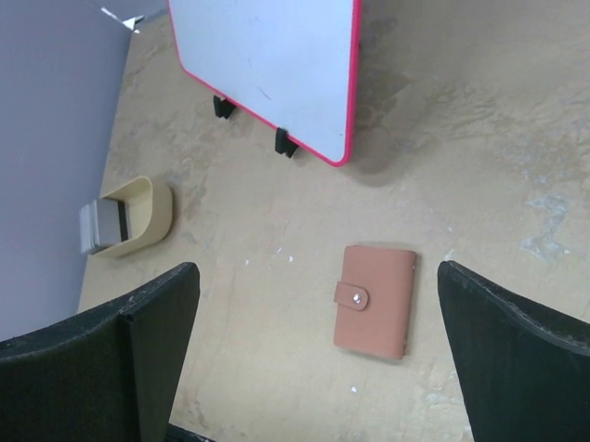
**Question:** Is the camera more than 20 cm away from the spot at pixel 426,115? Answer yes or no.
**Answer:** Yes.

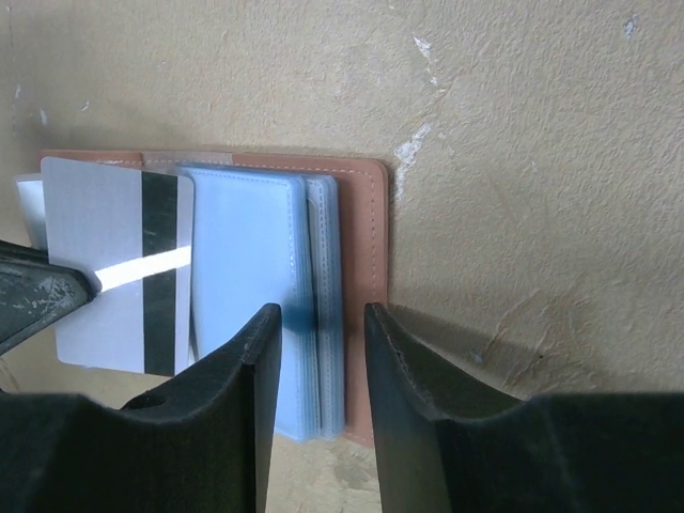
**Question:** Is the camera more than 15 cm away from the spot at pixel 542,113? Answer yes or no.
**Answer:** No.

